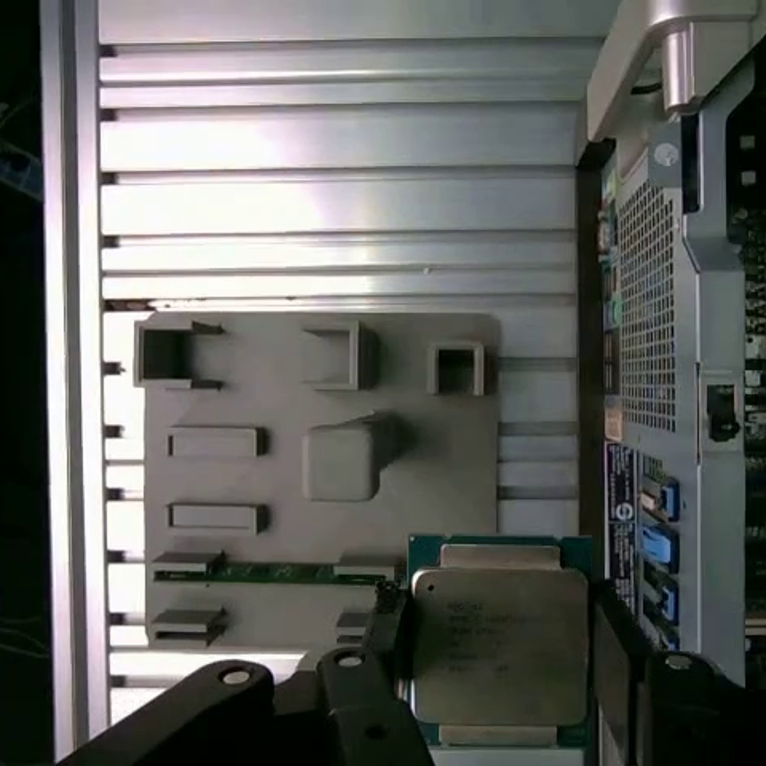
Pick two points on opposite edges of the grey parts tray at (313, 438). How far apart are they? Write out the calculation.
Physical span ≈ 21.6 cm
Opposite edges: (146, 480), (495, 480)
Span in pixels = 495 − 146 = 349 px
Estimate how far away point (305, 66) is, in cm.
39.1
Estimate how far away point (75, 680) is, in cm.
40.0
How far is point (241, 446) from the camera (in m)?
0.378
